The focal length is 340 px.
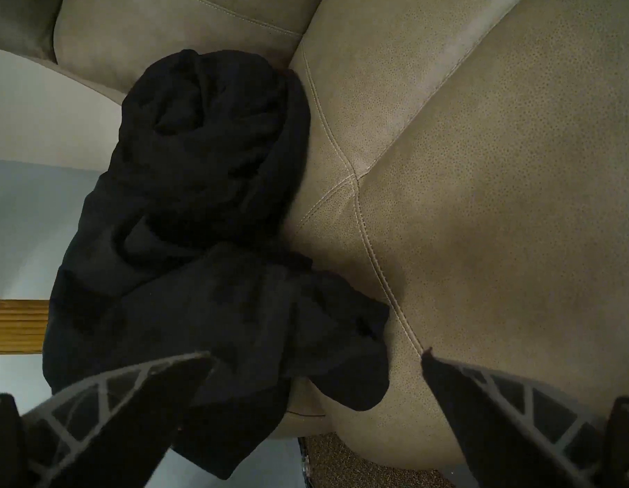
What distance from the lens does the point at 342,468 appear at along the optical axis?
3.228 ft

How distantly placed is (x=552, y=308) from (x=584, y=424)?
134 mm

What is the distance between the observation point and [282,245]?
401 millimetres

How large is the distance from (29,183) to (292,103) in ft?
4.38

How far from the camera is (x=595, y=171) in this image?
0.15 metres

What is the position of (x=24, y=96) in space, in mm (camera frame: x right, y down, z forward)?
(-990, -516, 994)

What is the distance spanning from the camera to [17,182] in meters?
1.14

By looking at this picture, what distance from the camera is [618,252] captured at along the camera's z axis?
0.14m

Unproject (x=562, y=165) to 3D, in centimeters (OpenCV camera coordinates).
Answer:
(13.1, -4.3, 16.6)

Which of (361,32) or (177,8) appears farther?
(177,8)

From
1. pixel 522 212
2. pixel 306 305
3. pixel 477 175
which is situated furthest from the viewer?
pixel 306 305

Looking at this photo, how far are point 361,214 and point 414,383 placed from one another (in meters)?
0.15

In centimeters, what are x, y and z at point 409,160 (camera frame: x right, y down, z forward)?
(7.2, -6.5, 25.8)

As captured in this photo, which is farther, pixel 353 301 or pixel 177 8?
pixel 177 8

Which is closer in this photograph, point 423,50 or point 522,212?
point 522,212

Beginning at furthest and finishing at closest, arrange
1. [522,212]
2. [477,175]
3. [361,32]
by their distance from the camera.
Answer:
[361,32]
[477,175]
[522,212]

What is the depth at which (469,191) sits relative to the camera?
0.694 feet

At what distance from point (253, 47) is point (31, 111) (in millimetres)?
1094

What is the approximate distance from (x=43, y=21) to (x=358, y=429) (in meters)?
0.73

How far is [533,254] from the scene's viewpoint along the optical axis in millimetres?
179

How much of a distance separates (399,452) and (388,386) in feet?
0.25

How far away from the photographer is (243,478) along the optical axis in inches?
40.20

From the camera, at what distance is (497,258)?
196 millimetres
